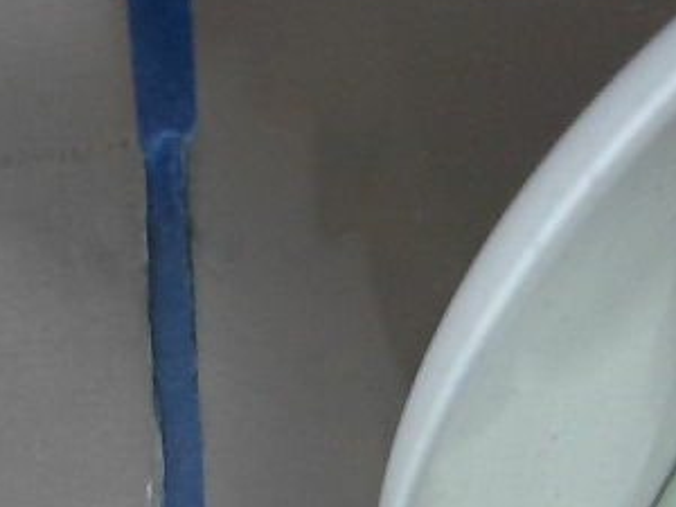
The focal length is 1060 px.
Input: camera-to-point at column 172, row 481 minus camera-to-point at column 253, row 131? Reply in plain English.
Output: It's 2.9 cm farther away.
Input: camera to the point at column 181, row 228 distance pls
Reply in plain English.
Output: 18.4 cm from the camera.
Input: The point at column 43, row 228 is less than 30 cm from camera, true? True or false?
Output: True
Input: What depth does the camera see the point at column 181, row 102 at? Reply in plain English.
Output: Approximately 17.4 cm.
